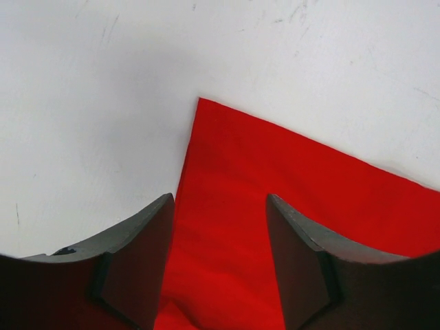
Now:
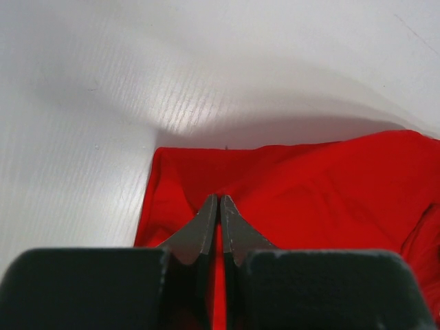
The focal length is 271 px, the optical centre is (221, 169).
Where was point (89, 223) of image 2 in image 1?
hidden
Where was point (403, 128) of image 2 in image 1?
out of view
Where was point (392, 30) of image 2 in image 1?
[416, 103]
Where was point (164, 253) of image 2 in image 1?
on the gripper
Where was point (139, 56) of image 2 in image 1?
[157, 145]
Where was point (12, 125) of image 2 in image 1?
[56, 203]
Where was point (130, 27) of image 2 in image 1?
[151, 124]
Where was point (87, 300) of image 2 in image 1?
on the gripper
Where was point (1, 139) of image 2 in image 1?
[47, 214]
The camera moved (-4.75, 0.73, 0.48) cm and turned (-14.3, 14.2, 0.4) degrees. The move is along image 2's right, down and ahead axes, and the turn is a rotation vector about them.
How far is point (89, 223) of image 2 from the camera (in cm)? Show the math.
In image 1: hidden, so can't triangulate
Estimated depth ≈ 21.4 cm
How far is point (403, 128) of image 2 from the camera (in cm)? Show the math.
In image 1: out of view, so can't triangulate
Estimated depth ≈ 30.6 cm
